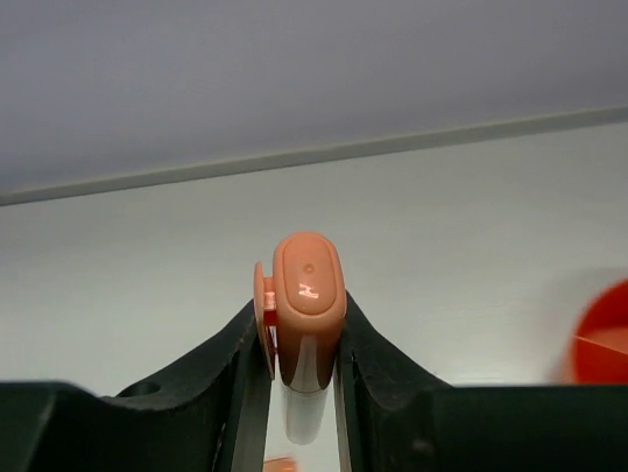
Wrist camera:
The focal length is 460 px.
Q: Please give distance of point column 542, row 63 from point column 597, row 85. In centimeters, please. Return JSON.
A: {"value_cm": 7.6}
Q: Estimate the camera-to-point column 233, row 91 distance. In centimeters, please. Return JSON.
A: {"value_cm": 55.0}
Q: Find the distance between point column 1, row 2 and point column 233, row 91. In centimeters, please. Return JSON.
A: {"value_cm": 24.7}
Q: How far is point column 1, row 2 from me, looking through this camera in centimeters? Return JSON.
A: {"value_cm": 47.6}
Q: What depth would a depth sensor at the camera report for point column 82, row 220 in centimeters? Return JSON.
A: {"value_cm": 65.1}
